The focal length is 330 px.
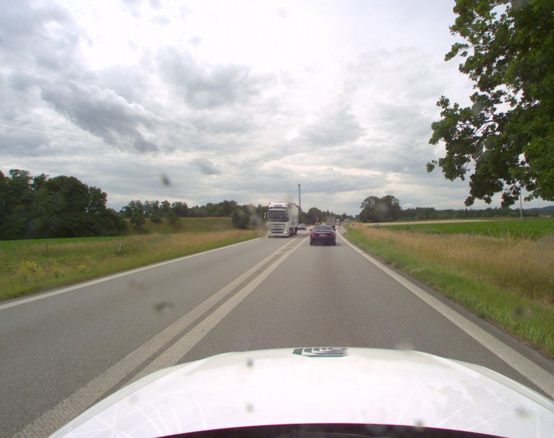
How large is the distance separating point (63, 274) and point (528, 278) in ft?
43.0

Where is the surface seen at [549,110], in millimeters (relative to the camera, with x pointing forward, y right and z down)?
(5101, 4589, -1797)

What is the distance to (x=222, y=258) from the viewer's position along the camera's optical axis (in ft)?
49.4

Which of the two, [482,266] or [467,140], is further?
[482,266]

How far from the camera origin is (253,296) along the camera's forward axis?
7.00m

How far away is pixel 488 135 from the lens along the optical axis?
7.26m

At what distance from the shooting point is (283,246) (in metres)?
22.3

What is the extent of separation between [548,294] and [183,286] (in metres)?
8.33

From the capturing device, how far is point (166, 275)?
417 inches

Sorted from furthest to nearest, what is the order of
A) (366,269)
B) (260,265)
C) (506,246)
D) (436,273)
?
(506,246) > (260,265) > (366,269) > (436,273)

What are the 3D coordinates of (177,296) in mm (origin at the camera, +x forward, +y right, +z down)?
(7349, -2069, 1626)

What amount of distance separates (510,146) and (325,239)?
599 inches

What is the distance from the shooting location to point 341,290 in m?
7.25

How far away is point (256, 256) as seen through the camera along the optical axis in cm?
1557

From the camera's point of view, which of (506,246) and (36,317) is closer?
(36,317)

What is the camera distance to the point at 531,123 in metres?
5.58

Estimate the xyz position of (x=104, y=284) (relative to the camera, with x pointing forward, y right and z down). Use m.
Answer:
(9.34, -4.46, 1.71)

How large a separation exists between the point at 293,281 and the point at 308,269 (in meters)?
2.18

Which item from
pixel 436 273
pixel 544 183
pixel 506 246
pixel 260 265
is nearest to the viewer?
pixel 544 183

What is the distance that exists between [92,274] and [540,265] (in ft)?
44.1

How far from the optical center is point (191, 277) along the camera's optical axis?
32.8ft

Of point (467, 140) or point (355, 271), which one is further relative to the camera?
point (355, 271)

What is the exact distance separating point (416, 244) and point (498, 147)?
13.0 m
